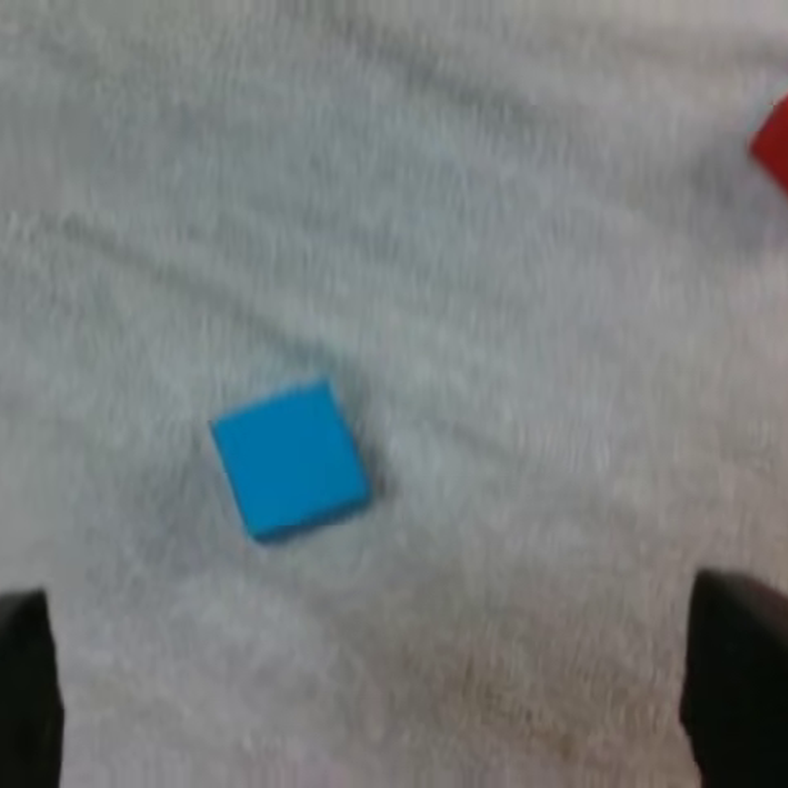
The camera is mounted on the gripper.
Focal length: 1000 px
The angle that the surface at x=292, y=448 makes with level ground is 3 deg.
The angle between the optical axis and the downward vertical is 11 deg.
